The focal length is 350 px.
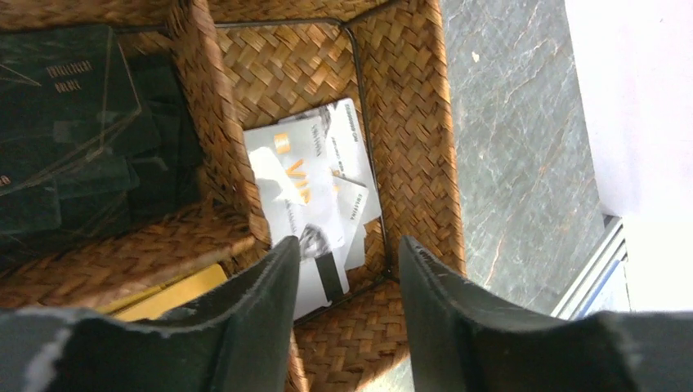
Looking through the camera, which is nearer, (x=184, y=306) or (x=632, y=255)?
(x=184, y=306)

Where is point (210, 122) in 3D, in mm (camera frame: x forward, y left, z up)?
(143, 58, 31)

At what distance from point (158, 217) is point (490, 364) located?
0.528 feet

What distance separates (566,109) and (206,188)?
1.208 ft

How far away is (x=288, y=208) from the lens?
0.683 ft

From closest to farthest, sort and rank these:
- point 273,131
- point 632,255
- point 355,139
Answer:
point 273,131, point 355,139, point 632,255

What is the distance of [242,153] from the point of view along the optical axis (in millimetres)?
129

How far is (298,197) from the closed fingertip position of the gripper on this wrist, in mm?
70

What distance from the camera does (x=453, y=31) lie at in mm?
267

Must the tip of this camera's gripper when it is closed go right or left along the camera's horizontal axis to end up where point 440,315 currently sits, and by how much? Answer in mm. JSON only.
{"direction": "right", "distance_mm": 21}

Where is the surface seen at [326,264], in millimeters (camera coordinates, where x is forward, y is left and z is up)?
(230, 17, -44)

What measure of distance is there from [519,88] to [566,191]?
153 millimetres

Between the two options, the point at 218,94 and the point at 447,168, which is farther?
the point at 447,168

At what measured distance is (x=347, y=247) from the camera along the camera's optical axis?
0.776 ft

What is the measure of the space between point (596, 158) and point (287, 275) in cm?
48.5

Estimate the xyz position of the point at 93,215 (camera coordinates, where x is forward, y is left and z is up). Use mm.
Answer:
(152, 112, -8)

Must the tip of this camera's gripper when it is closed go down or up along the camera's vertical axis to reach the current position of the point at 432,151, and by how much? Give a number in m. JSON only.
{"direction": "up", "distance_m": 0.043}

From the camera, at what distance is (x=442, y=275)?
0.095 meters

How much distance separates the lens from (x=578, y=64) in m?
0.370

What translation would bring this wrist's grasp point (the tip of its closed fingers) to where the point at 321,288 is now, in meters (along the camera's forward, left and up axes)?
(0.082, 0.018, -0.041)

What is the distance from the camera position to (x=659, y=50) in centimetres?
35.2

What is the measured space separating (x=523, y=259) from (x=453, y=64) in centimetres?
22.3

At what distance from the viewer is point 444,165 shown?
184 millimetres

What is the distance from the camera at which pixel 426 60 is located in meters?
0.177

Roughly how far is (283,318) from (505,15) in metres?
0.306

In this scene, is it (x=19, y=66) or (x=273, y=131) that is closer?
(x=19, y=66)

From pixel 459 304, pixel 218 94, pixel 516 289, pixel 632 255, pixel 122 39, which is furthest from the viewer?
pixel 632 255
